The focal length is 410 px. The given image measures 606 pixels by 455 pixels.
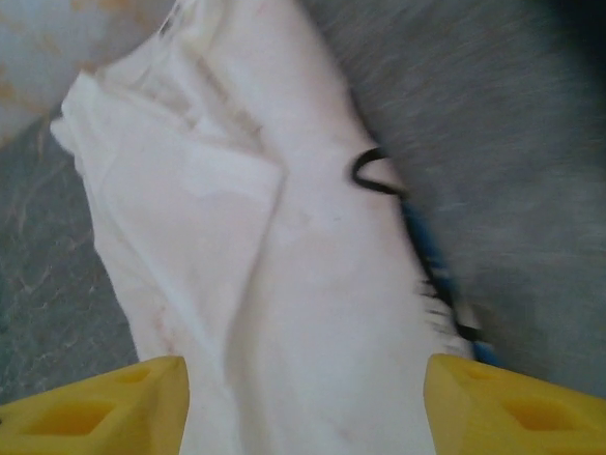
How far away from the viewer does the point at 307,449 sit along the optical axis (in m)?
0.210

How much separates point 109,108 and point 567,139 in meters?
0.278

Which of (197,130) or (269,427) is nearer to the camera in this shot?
(269,427)

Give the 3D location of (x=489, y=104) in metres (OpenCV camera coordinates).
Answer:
(0.092, -0.061, 0.197)

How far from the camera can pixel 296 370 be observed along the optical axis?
8.59 inches

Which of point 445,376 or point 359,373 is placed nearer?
point 445,376

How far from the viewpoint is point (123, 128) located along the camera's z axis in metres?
0.276

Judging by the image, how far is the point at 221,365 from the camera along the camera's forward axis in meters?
0.232

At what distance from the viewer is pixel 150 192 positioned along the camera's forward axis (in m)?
0.258

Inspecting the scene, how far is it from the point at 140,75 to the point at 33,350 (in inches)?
8.84

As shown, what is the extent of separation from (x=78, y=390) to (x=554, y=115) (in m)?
0.209

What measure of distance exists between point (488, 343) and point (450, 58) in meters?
0.143

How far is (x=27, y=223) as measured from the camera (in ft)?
1.110

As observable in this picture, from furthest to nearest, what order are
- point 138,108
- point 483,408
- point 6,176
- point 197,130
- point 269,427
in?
point 6,176 → point 138,108 → point 197,130 → point 269,427 → point 483,408

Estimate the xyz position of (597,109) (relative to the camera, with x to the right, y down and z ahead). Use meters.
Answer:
(0.131, -0.053, 0.177)

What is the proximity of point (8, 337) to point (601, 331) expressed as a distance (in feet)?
1.303

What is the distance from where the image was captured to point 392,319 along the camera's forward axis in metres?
0.199

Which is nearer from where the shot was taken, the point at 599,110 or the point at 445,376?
the point at 445,376

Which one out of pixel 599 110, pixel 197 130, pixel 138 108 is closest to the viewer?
pixel 599 110

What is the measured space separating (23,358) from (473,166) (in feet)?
1.146

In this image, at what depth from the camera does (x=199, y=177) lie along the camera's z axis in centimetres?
24.6

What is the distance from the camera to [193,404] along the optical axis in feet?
0.792

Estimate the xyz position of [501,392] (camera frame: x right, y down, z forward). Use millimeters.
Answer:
(35, 29, 72)
